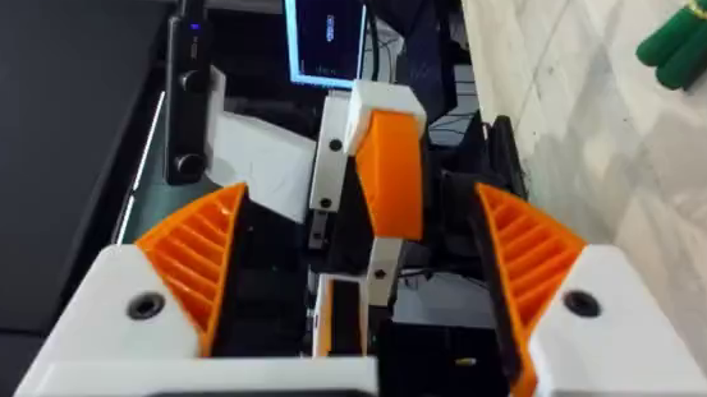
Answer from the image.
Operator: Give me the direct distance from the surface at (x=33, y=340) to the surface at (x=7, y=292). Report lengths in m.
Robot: 0.29
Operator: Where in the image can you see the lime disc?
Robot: Lime disc not visible.
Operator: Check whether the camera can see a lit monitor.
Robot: Yes.
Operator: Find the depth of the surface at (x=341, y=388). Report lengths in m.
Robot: 0.10
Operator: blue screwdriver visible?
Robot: No.
